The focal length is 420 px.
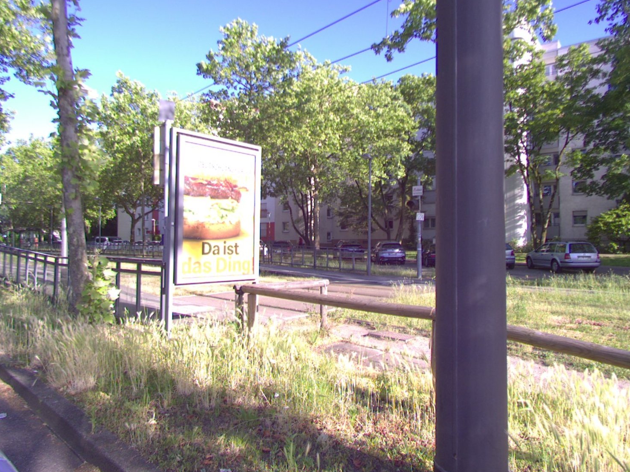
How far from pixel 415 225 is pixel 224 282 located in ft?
141

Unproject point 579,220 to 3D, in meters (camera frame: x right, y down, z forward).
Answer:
(23.69, -1.31, 38.11)

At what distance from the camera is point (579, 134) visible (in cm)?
3198

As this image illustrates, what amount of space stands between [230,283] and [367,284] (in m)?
8.45

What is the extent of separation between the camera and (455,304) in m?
8.68

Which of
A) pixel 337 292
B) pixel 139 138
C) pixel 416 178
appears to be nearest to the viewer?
pixel 337 292

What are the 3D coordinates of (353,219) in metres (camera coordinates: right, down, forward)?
(4.76, -1.96, 51.83)

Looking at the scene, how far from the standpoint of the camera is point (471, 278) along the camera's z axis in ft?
46.4

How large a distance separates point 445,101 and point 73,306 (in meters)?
7.65

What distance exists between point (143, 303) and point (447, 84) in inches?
337

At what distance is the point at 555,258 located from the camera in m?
19.8

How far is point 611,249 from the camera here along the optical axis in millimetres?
32422

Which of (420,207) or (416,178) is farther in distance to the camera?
(420,207)

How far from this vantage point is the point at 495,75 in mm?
1936

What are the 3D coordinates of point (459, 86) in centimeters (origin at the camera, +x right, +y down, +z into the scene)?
(67, -67, 196)

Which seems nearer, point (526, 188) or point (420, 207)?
point (526, 188)

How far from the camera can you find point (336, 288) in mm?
12426

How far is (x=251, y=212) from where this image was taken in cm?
624

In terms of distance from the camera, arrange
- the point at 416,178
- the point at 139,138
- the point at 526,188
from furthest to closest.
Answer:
the point at 416,178 > the point at 526,188 > the point at 139,138

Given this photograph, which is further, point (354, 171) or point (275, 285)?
point (354, 171)

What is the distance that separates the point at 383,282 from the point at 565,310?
654 cm

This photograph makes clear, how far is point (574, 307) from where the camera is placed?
8599 mm

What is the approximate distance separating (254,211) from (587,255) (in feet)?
60.0
